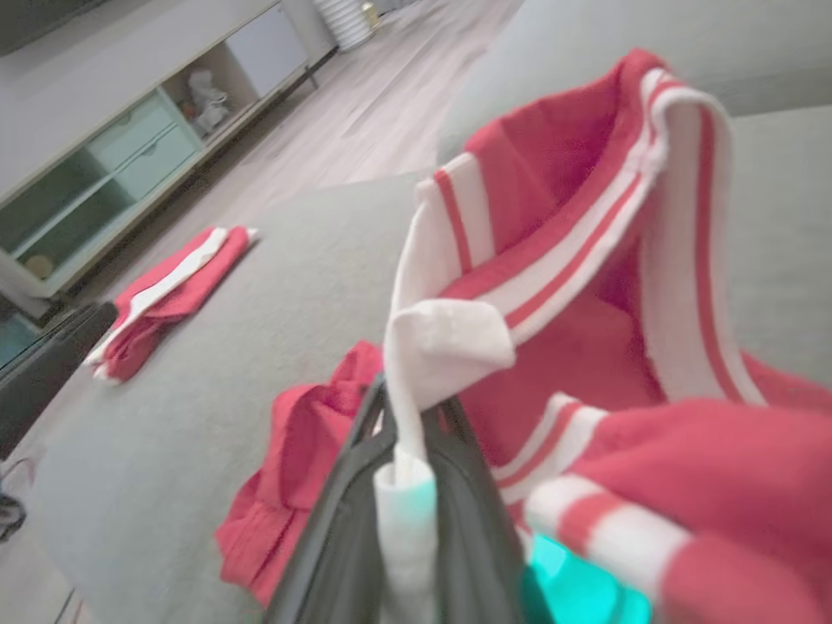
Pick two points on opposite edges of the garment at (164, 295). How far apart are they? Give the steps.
Actual span: about 20.4 cm
Edge pixels: (94, 367), (229, 230)
Apparent span = sqrt((229 - 94)^2 + (367 - 230)^2) = 192 px
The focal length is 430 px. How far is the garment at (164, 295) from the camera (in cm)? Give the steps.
Distance from the camera = focal length * actual span / apparent span = 430 * 20.4 / 192 = 45.7 cm
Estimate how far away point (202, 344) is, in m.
0.399
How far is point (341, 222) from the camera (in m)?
0.441
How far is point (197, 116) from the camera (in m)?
2.320
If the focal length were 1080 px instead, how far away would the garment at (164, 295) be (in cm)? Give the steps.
Distance from the camera = focal length * actual span / apparent span = 1080 * 20.4 / 192 = 114.8 cm
